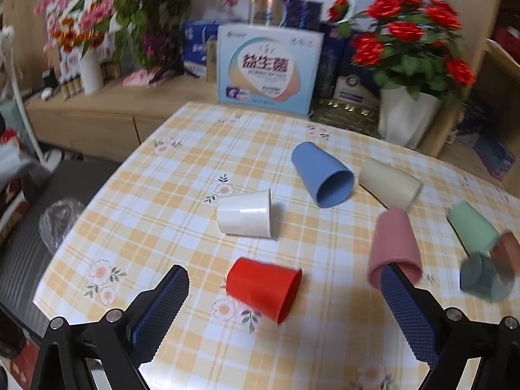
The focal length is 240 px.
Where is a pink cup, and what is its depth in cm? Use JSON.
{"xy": [395, 244], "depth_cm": 26.1}
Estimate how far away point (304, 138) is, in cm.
50.8
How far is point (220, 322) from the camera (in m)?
0.23
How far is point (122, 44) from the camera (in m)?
0.64
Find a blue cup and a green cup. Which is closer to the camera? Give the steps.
Blue cup: pixel (333, 190), depth ≈ 38.8 cm
Green cup: pixel (476, 234), depth ≈ 30.9 cm
Comparison: 30.9 < 38.8
Closer to the camera: green cup
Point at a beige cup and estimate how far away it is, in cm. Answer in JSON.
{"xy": [393, 186], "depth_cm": 35.5}
